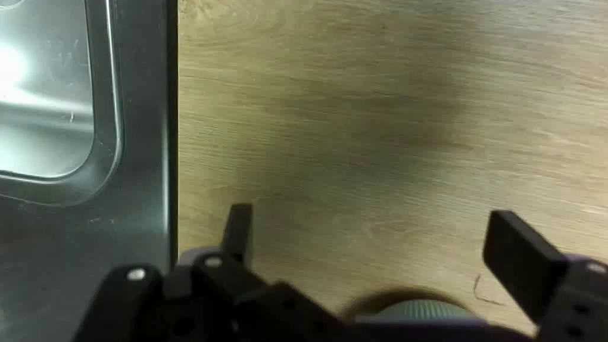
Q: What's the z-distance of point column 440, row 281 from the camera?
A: About 15.4 inches.
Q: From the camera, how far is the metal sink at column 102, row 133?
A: 15.5 inches.
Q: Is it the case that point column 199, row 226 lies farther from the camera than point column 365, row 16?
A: yes
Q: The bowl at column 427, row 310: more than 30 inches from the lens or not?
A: no
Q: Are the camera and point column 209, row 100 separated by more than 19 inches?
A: no
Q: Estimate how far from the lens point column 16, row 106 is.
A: 15.7 inches from the camera.
